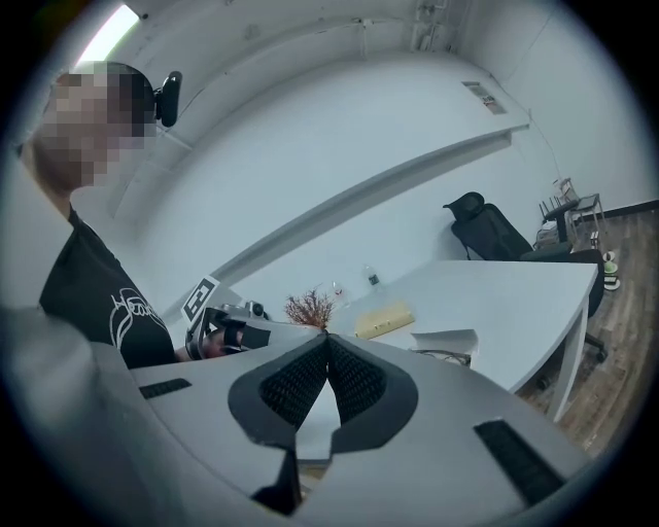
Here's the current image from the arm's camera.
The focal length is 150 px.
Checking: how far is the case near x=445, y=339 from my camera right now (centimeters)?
28.7

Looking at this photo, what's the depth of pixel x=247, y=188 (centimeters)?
112.1

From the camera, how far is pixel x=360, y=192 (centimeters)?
112.9

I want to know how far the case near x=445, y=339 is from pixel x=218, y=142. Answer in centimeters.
217.9

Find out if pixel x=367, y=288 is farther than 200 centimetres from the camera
No.

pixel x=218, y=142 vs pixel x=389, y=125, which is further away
pixel x=218, y=142

